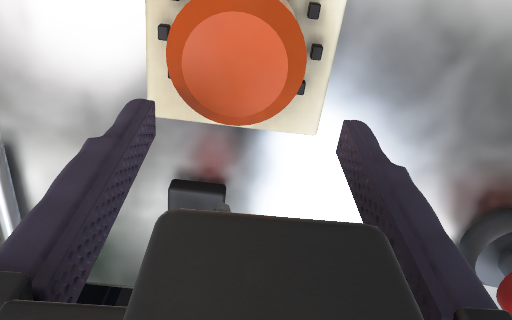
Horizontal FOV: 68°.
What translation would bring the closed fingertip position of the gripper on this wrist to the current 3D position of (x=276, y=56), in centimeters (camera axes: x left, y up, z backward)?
(-1.2, 3.1, 0.1)

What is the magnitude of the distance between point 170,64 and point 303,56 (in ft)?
0.20

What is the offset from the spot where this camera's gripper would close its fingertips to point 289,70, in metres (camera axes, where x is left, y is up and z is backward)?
(-0.018, 0.026, -0.003)

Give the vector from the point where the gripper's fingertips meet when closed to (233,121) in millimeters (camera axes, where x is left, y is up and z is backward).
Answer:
(8, 5, -21)

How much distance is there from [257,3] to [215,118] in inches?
2.26

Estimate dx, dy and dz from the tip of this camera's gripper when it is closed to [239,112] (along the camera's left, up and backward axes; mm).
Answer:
(5, 8, -13)

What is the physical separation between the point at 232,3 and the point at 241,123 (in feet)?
0.19

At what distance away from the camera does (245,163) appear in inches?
10.49

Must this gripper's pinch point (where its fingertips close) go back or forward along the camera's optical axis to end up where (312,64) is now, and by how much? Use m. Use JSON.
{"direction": "forward", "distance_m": 0.055}

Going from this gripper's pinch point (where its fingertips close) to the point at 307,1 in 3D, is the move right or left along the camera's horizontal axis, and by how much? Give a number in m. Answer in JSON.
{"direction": "right", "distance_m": 0.031}

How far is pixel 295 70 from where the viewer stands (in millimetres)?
174

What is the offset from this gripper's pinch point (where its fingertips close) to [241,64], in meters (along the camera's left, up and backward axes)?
(0.003, 0.028, -0.001)

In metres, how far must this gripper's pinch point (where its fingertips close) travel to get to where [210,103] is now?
0.02

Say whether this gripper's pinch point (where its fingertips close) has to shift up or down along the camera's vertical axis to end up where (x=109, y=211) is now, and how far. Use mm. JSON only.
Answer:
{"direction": "down", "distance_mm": 30}

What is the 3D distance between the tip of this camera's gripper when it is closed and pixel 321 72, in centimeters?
8.0

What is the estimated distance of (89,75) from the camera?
0.24 m

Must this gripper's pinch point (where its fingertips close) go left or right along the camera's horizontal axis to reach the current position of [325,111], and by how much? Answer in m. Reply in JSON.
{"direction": "right", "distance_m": 0.048}

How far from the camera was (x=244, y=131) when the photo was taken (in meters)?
0.25

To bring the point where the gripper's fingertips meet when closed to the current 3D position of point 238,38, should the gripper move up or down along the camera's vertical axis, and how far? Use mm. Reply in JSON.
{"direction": "up", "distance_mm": 38}

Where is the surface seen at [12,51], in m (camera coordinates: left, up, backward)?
(0.147, 0.066, -0.231)
